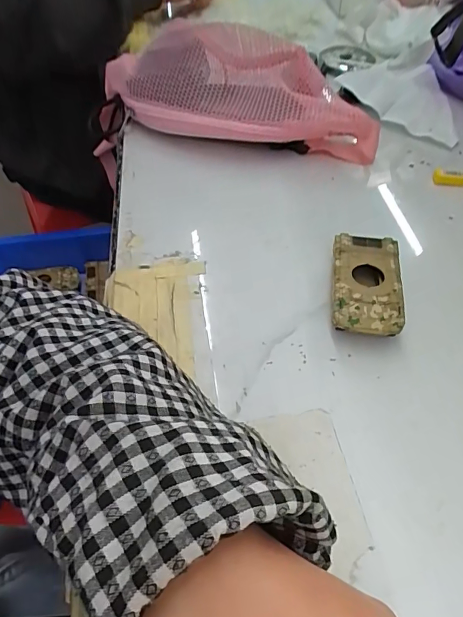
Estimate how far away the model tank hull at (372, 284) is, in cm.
33.0
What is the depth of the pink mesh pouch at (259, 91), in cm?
45.6
